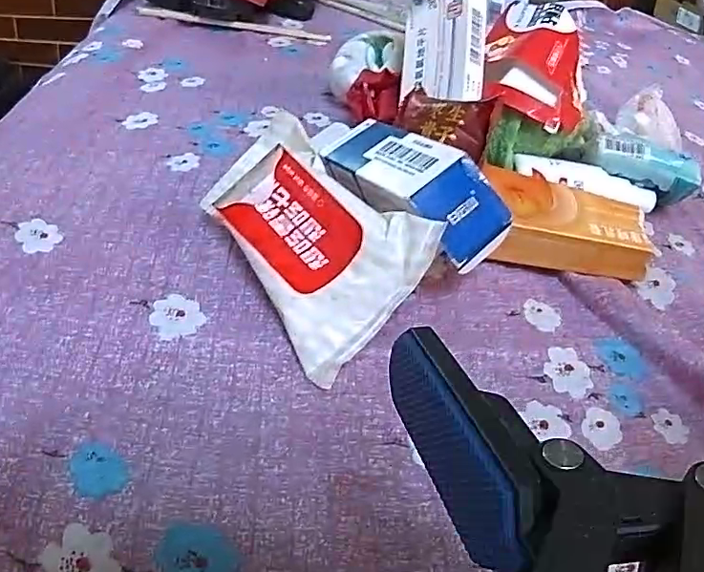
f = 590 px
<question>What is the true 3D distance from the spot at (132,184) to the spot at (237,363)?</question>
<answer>Around 13.1 cm.</answer>
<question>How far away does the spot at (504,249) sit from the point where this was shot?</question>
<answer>It's roughly 26.5 cm from the lens.</answer>
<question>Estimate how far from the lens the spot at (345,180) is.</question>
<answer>Depth: 26.1 cm.</answer>
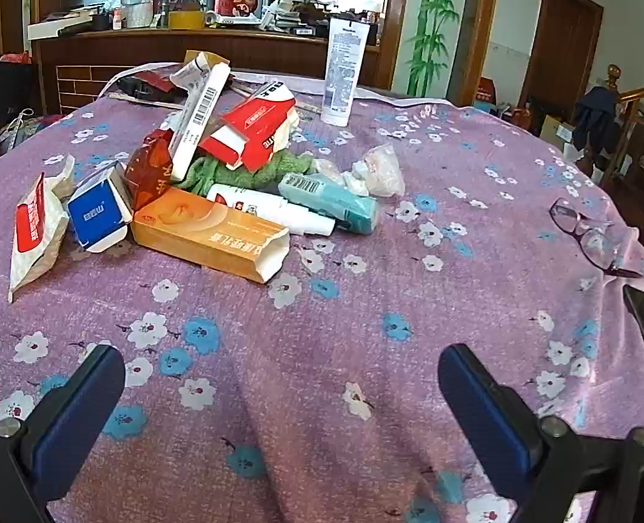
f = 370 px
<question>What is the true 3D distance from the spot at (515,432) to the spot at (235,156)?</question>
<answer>Around 24.6 cm.</answer>
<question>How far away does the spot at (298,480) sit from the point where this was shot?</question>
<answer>It's roughly 13.2 cm from the lens.</answer>
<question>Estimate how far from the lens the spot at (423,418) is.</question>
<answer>Depth: 17.5 cm.</answer>
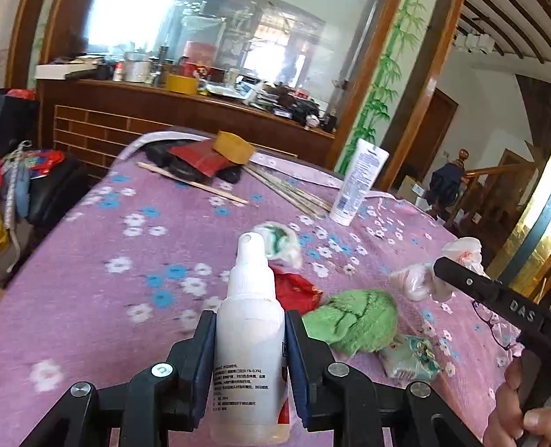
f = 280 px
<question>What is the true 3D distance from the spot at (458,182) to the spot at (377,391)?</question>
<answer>Around 308.4 cm.</answer>
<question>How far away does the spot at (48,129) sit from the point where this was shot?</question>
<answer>It's roughly 78.2 cm from the lens.</answer>
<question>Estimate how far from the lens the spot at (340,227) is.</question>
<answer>Depth: 48.5 cm.</answer>
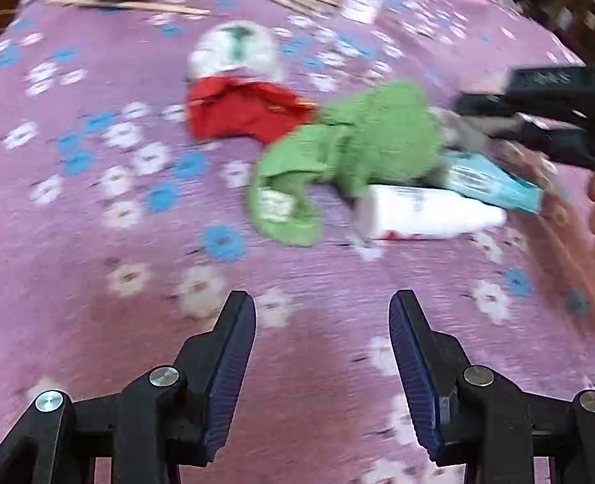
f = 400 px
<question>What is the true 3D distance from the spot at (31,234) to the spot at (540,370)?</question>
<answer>Around 28.4 cm.</answer>
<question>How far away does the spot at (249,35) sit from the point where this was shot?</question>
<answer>It's roughly 24.5 cm from the lens.</answer>
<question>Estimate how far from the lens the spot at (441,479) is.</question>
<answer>Depth: 14.4 cm.</answer>
